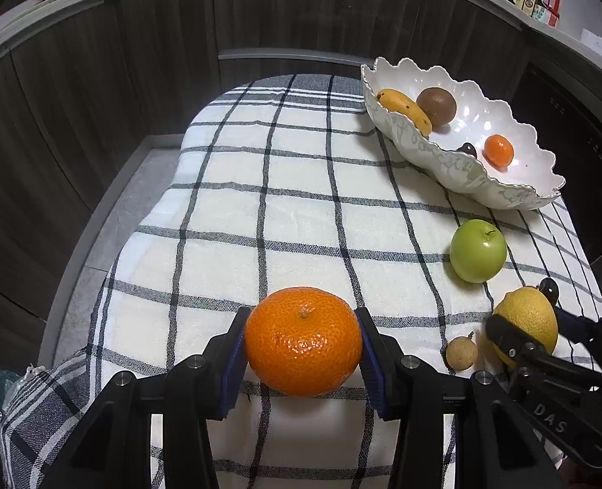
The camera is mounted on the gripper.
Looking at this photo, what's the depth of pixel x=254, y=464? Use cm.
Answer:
10.3 cm
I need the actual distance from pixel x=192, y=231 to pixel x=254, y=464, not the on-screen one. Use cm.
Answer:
16.8 cm
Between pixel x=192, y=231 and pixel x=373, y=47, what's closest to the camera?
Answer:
pixel x=192, y=231
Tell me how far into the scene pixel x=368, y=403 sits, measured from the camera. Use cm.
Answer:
12.7 cm
